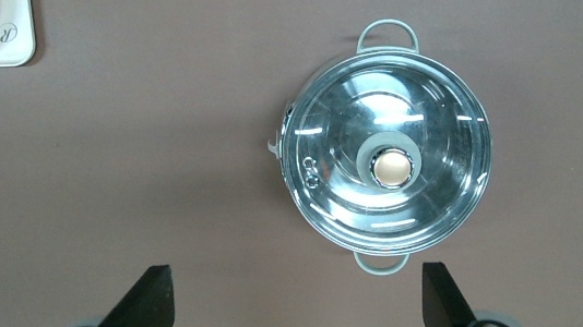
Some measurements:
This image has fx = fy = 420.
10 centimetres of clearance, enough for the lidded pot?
No

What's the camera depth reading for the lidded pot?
43.7 centimetres

